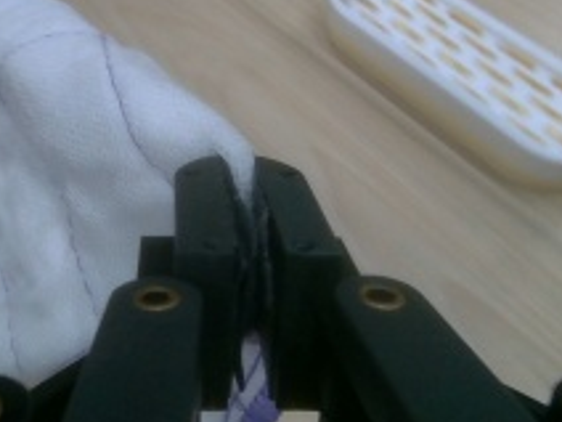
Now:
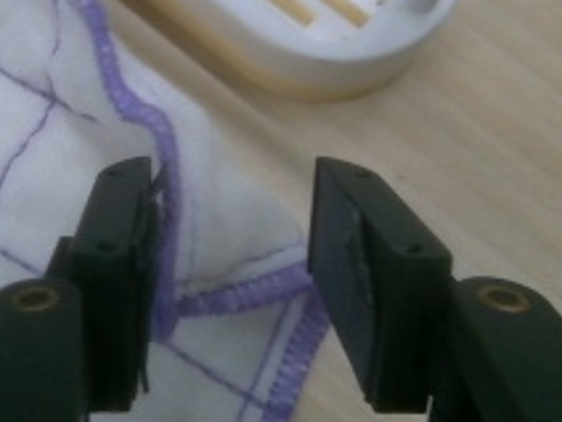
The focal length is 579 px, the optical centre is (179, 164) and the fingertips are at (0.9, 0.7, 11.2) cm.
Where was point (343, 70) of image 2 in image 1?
out of view
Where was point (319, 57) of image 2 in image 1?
[555, 161]
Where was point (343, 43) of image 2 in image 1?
out of view
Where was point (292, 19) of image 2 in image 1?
[534, 141]
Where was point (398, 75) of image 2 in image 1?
out of view
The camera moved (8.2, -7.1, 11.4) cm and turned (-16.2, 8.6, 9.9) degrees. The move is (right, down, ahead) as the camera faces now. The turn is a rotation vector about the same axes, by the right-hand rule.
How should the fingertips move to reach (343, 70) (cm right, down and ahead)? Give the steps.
Match in image 1: out of view, so can't triangulate
Depth ~ 14.0 cm
Right of the camera = (x - centre x) * depth / focal length = (343 - 179) * 14.0 / 579 = 4.0 cm
Down from the camera = (y - centre y) * depth / focal length = (70 - 164) * 14.0 / 579 = -2.3 cm
From the fingertips = (right, down, depth) - fingertips = (4.0, -2.3, 14.0) - (0.9, 0.7, 11.2) = (3.1, -3.0, 2.8) cm
Between the fingers? no
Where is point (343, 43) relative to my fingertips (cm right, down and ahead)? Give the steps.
Match in image 1: out of view, so can't triangulate
Depth ~ 13.7 cm
Right of the camera = (x - centre x) * depth / focal length = (343 - 179) * 13.7 / 579 = 3.9 cm
Down from the camera = (y - centre y) * depth / focal length = (43 - 164) * 13.7 / 579 = -2.9 cm
From the fingertips = (right, down, depth) - fingertips = (3.9, -2.9, 13.7) - (0.9, 0.7, 11.2) = (3.0, -3.6, 2.5) cm
Between the fingers? no
